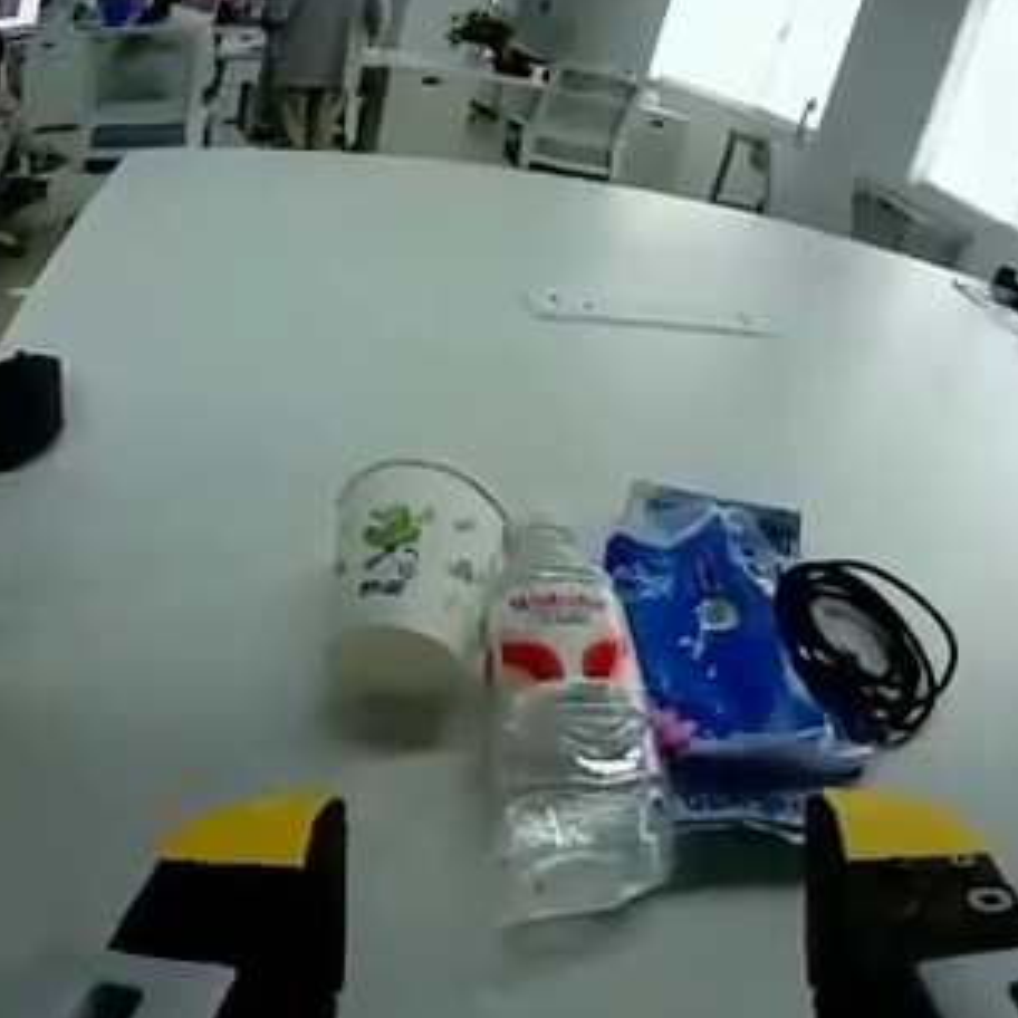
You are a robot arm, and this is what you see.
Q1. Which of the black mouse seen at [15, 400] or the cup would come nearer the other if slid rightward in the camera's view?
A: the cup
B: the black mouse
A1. B: the black mouse

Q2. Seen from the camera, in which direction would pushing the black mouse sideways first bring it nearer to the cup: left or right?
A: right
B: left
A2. A: right

